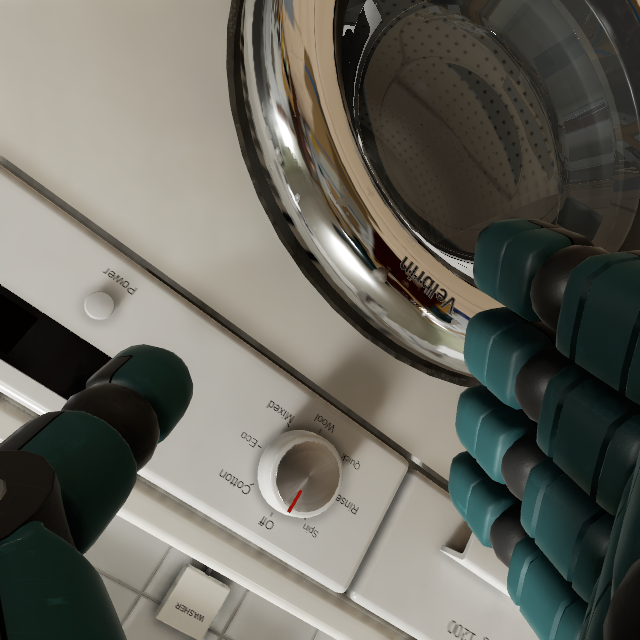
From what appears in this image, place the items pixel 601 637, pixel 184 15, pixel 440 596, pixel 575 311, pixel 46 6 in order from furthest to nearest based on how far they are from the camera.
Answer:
pixel 440 596, pixel 184 15, pixel 46 6, pixel 575 311, pixel 601 637

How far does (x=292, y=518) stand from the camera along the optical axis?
1.059ft

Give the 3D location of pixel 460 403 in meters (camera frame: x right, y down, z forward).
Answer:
(0.047, 0.028, 0.173)

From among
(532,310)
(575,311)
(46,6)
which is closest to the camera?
(575,311)

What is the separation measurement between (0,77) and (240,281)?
0.574ft

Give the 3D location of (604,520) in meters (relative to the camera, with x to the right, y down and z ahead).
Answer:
(0.066, 0.047, 0.119)

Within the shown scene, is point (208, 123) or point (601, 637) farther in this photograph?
point (208, 123)

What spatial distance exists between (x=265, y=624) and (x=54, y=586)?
91.7 cm

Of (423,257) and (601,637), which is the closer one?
(601,637)

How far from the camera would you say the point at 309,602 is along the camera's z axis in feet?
1.060

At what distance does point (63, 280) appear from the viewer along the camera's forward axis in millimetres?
285

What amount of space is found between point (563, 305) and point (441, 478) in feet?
0.948

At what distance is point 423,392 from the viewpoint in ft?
1.240

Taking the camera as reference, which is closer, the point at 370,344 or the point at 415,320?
the point at 415,320

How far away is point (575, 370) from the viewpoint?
12.4 cm

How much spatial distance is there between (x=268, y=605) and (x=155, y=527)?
2.275ft

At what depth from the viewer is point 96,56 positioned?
0.310 meters

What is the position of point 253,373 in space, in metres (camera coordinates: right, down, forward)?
(-0.042, 0.034, 0.323)

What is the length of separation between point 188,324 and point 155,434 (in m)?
0.168

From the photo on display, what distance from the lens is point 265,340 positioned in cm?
33.3

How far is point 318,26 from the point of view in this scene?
32.3cm

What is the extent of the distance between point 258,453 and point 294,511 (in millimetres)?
41

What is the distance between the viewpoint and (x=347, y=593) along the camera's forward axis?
341 mm
